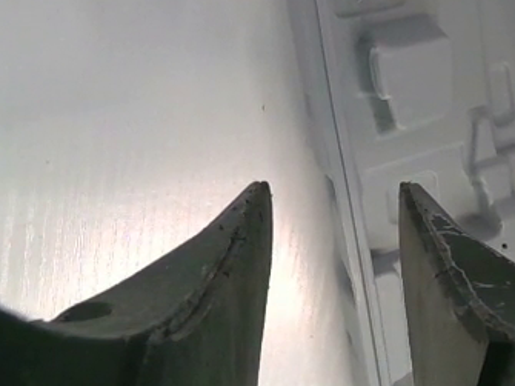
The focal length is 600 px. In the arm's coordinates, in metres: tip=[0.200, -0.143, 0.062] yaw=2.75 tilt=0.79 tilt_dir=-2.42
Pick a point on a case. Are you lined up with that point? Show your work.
Case: pixel (461, 63)
Going straight down, the gripper lands at: (270, 156)
Error right in the picture ~ 0.069 m
Error up in the picture ~ 0.029 m
Picture right, in the arm's axes = (cos(yaw), sin(yaw)) = (cos(2.75), sin(2.75)) = (-0.924, 0.382)
Picture up, in the arm's axes = (-sin(yaw), cos(yaw)) = (-0.382, -0.924)
Move = error right * picture right + error up * picture up = 0.069 * (-0.924, 0.382) + 0.029 * (-0.382, -0.924) = (-0.075, 0.000) m
New position = tip + move = (0.200, -0.143) + (-0.075, 0.000) = (0.125, -0.143) m
Length of the move = sqrt((-0.075)**2 + 0.000**2) = 0.075 m
Lined up (within 0.02 m)? 0.075 >= 0.02, so no
